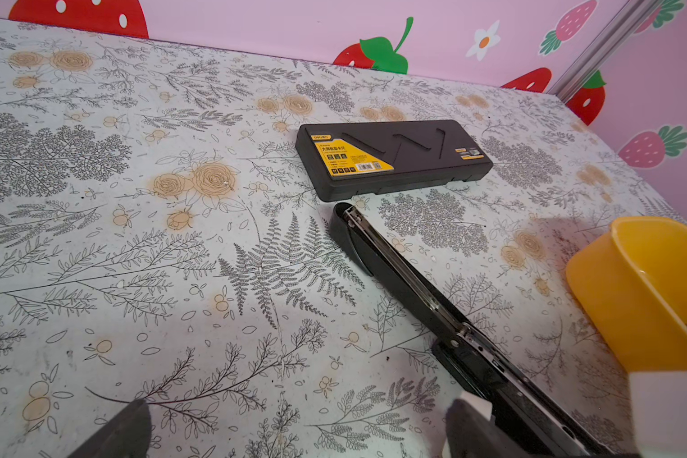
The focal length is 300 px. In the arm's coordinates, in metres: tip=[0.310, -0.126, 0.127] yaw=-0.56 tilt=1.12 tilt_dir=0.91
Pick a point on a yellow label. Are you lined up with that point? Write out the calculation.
Yellow label: pixel (348, 157)
Spot straight below the gripper: (255, 452)
Offset right in the image ≈ 0.074 m
Offset up in the image ≈ 0.245 m
Image right, in the arm's axes = (cos(yaw), sin(yaw)) = (cos(-0.56), sin(-0.56)) = (0.847, -0.531)
Image up, in the arm's axes = (-sin(yaw), cos(yaw)) = (0.531, 0.847)
Move = offset right · image right + offset up · image up = 0.074 · (0.847, -0.531) + 0.245 · (0.531, 0.847) = (0.193, 0.168) m
New position = tip + move = (0.310, -0.126) + (0.193, 0.168) = (0.503, 0.042) m
Distance to move = √(0.193² + 0.168²) = 0.256 m
Lined up (within 0.02 m)? 0.256 ≥ 0.02, so no
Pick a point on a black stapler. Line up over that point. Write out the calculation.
Black stapler: pixel (395, 277)
Spot straight below the gripper: (255, 452)
Offset right in the image ≈ 0.105 m
Offset up in the image ≈ 0.114 m
Image right, in the arm's axes = (cos(yaw), sin(yaw)) = (cos(-0.56), sin(-0.56)) = (0.847, -0.531)
Image up, in the arm's axes = (-sin(yaw), cos(yaw)) = (0.531, 0.847)
Move = offset right · image right + offset up · image up = 0.105 · (0.847, -0.531) + 0.114 · (0.531, 0.847) = (0.149, 0.041) m
New position = tip + move = (0.310, -0.126) + (0.149, 0.041) = (0.459, -0.085) m
Distance to move = √(0.149² + 0.041²) = 0.155 m
Already lined up (within 0.02 m)? 0.155 ≥ 0.02, so no
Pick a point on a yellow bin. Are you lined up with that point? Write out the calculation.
Yellow bin: pixel (652, 295)
Spot straight below the gripper: (255, 452)
Offset right in the image ≈ 0.323 m
Offset up in the image ≈ 0.103 m
Image right, in the arm's axes = (cos(yaw), sin(yaw)) = (cos(-0.56), sin(-0.56)) = (0.847, -0.531)
Image up, in the arm's axes = (-sin(yaw), cos(yaw)) = (0.531, 0.847)
Move = offset right · image right + offset up · image up = 0.323 · (0.847, -0.531) + 0.103 · (0.531, 0.847) = (0.328, -0.084) m
New position = tip + move = (0.310, -0.126) + (0.328, -0.084) = (0.638, -0.210) m
Distance to move = √(0.328² + (-0.084)²) = 0.339 m
Lined up (within 0.02 m)? 0.339 ≥ 0.02, so no
